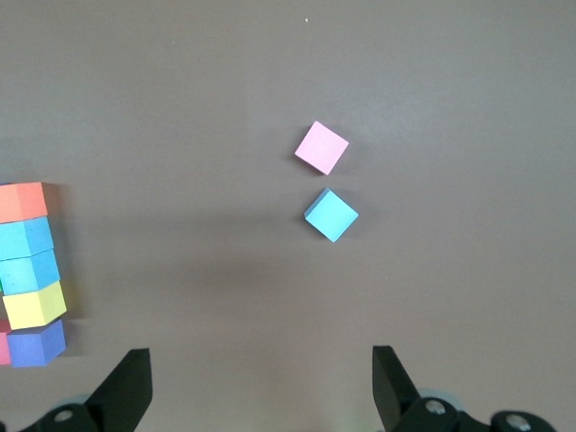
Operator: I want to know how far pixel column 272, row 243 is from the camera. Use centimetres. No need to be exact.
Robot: ~66 centimetres
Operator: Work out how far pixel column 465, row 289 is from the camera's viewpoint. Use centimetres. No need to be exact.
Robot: ~66 centimetres
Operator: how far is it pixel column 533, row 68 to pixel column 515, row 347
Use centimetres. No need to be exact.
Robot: ~48 centimetres
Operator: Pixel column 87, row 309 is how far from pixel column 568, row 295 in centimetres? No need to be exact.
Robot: ~87 centimetres
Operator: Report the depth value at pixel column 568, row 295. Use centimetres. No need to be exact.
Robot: ~66 centimetres
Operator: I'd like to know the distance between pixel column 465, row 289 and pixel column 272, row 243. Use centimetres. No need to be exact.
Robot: ~35 centimetres
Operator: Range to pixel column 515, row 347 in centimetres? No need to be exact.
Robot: ~67 centimetres
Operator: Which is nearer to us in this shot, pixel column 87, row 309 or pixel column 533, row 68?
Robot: pixel column 533, row 68
